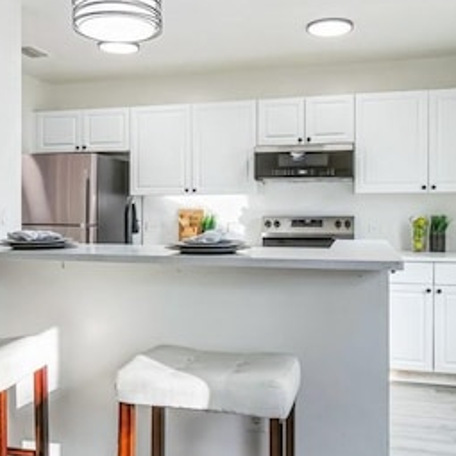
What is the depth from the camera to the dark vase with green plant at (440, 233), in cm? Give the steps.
Edge pixels: (440, 214), (437, 253)
Real size across the line of sight ≈ 28.9 cm
Size in the image = √((440 − 437)² + (253 − 214)²) = 39 px
Focal length ≈ 590 px
Distance from the camera = focal length × real size ÷ size in the image = 590 × 28.9 ÷ 39 = 437.2 cm
